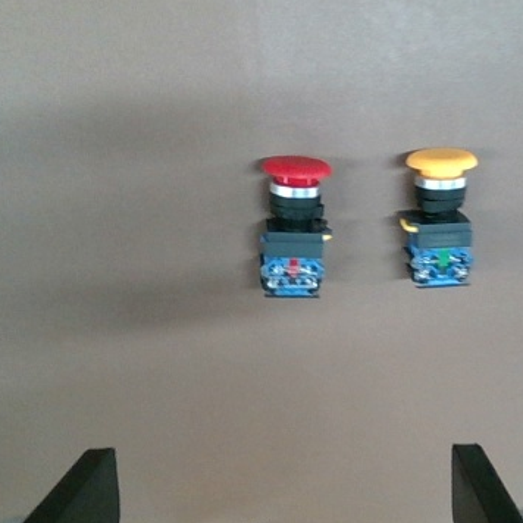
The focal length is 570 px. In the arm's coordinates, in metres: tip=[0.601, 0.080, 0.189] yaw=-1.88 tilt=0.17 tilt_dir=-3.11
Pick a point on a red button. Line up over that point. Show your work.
Red button: at (294, 226)
Going straight down, the gripper lands at: (282, 273)
Error right in the image ≈ 0.007 m
Error up in the image ≈ 0.026 m
Image right, in the arm's axes = (cos(yaw), sin(yaw)) = (cos(-1.88), sin(-1.88)) = (-0.304, -0.953)
Image up, in the arm's axes = (-sin(yaw), cos(yaw)) = (0.953, -0.304)
Move = error right · image right + error up · image up = 0.007 · (-0.304, -0.953) + 0.026 · (0.953, -0.304) = (0.023, -0.015) m
New position = tip + move = (0.601, 0.080) + (0.023, -0.015) = (0.624, 0.065) m
Distance to move = √(0.023² + (-0.015)²) = 0.027 m
Lined up before moving (within 0.02 m)? 0.027 ≥ 0.02, so no
